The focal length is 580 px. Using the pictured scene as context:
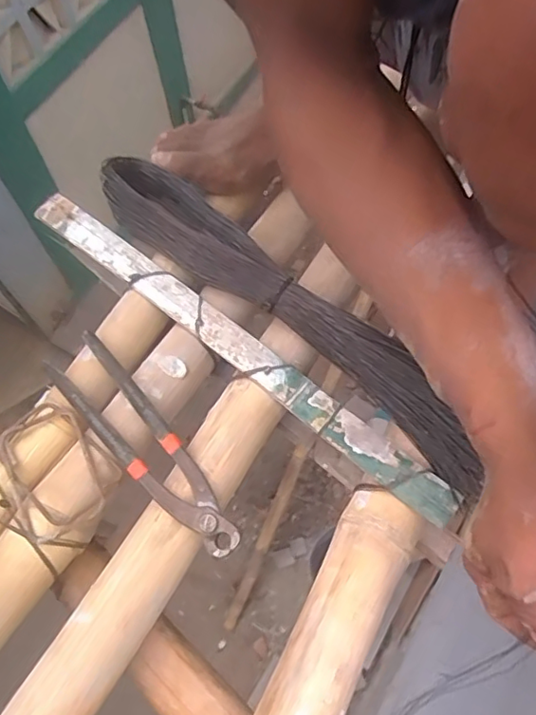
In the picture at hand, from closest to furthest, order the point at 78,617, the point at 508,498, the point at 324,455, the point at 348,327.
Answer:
the point at 508,498 < the point at 78,617 < the point at 348,327 < the point at 324,455

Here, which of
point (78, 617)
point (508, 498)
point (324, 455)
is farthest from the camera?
point (324, 455)

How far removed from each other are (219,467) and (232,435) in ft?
0.093

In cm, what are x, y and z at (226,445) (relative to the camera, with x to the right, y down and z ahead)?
(-3.4, 7.1, 46.6)

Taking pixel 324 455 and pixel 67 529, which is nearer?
pixel 67 529

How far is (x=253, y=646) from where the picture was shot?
2387mm

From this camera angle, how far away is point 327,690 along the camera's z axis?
397 millimetres

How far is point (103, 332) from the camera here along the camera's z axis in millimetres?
504

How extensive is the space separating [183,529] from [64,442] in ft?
0.413

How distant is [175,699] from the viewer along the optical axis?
1.407 feet

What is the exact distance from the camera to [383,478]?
1.498 feet

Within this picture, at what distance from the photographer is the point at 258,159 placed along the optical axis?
21.59 inches

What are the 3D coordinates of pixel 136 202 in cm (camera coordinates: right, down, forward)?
(-12.1, -14.1, 52.9)

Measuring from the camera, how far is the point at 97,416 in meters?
0.459

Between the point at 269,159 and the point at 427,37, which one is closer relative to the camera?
the point at 427,37

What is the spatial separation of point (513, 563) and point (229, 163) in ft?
1.371

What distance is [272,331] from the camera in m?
0.517

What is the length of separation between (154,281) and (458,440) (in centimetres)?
29.2

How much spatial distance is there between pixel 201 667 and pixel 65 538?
0.486 feet

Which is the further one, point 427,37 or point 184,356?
point 184,356

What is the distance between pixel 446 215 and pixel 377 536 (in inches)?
9.75

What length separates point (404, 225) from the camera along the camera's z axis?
328mm

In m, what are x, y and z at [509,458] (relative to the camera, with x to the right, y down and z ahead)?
(0.128, 0.053, 0.307)
